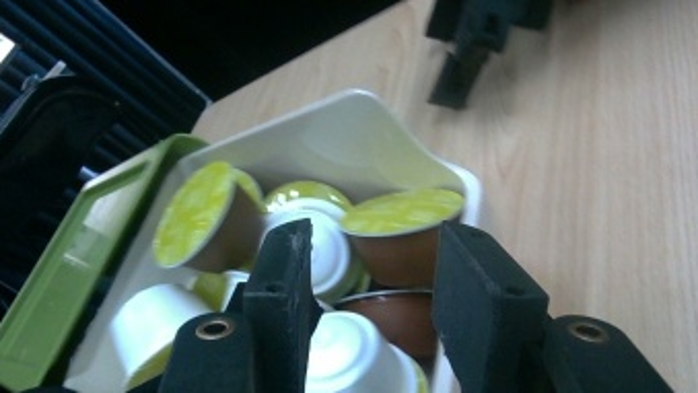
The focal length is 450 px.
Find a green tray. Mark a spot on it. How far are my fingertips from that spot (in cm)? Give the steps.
Where the fingertips would meet: pixel (371, 274), depth ≈ 11.4 cm
Green tray: pixel (25, 350), depth ≈ 23.2 cm
Forward = object depth − fingertip depth = 23.2 − 11.4 = 11.8 cm
Right of the fingertips ≈ -17.0 cm
Down from the fingertips ≈ 4.8 cm
Straight-line distance = √(forward² + right² + down²) = √(11.8² + (-17.0)² + 4.8²) = 21.2 cm
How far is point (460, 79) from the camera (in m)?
0.276
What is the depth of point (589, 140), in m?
0.222
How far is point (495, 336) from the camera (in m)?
0.072
